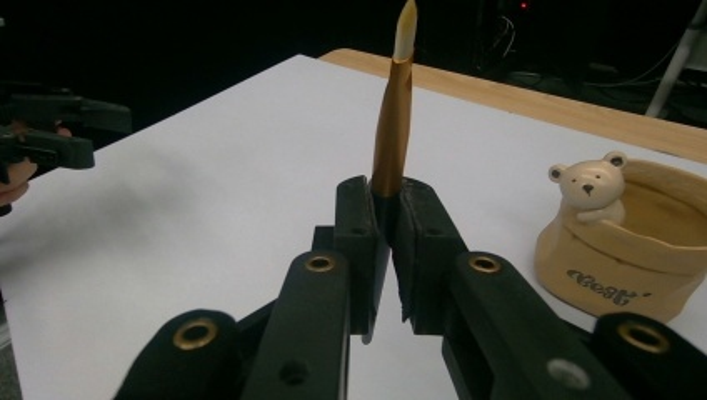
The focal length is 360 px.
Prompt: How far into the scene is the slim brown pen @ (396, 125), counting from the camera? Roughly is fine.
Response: 9 cm

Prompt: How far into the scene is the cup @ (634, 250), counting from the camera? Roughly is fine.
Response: 18 cm

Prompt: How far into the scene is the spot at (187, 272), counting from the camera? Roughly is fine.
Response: 31 cm

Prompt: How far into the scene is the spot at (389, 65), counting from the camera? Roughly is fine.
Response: 61 cm

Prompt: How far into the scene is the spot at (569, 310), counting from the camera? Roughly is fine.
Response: 23 cm

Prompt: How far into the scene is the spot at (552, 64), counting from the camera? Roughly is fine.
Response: 169 cm

